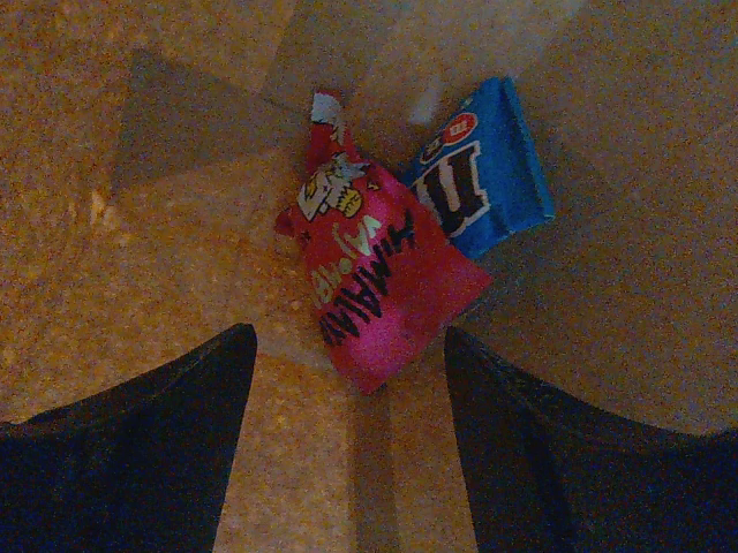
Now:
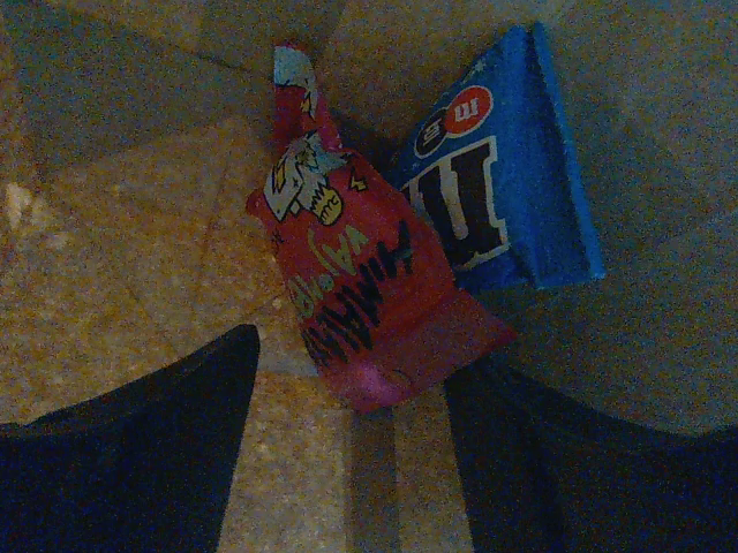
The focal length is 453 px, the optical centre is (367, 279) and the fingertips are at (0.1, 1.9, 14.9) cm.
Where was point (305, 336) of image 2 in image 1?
[322, 322]
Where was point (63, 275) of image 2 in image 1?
[125, 266]
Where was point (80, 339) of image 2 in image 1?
[136, 317]
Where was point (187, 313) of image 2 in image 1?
[222, 305]
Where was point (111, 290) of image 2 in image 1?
[162, 282]
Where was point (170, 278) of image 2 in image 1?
[209, 276]
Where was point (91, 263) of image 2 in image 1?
[147, 258]
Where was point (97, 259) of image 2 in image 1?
[152, 256]
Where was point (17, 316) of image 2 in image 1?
[88, 292]
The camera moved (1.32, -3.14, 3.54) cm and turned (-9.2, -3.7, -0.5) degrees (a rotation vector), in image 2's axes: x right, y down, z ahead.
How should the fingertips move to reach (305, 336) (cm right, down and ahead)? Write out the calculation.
In image 1: (322, 322)
Lens distortion: small
With the camera's turn undone = (322, 322) rotated by (9.2, 3.7, 0.5) degrees = (351, 249)
Disparity in y = 249 - 336 = -87 px
Pixels from centre = 249 - 279 = -30 px
Depth = (focal length * move down - pixels from centre * move ahead) / disparity = (453 * (-3.14) - (-30) * 3.54) / (-87) = (-1422.42 - (-106.2)) / (-87) = -1316.22 / (-87) = 15.1 cm
Right of the camera = (x - centre x) * depth / focal length = (305 - 367) * 15.1 / 453 = -2.1 cm
Down from the camera = (y - centre y) * depth / focal length = (336 - 279) * 15.1 / 453 = 1.9 cm
From the fingertips = (right, down, depth) - fingertips = (-2.1, 1.9, 15.1) - (0.1, 1.9, 14.9) = (-2.2, 0.0, 0.2) cm
Would the fingertips close on that exact spot? maybe
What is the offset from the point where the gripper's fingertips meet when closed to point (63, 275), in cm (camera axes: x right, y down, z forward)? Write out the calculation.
In image 1: (125, 266)
Lens distortion: small
With the camera's turn undone = (125, 266) rotated by (9.2, 3.7, 0.5) degrees = (158, 192)
Disparity in x = 158 - 63 = 95 px
Pixels from centre = 158 - 367 = -209 px
Depth = (focal length * move right - pixels from centre * move ahead) / disparity = (453 * 1.32 - (-209) * 3.54) / 95 = (597.96 - (-739.86)) / 95 = 1337.82 / 95 = 14.1 cm
Right of the camera = (x - centre x) * depth / focal length = (63 - 367) * 14.1 / 453 = -9.5 cm
Down from the camera = (y - centre y) * depth / focal length = (275 - 279) * 14.1 / 453 = -0.1 cm
From the fingertips = (right, down, depth) - fingertips = (-9.5, -0.1, 14.1) - (0.1, 1.9, 14.9) = (-9.6, -2.0, -0.8) cm
Would the fingertips close on that exact spot? no
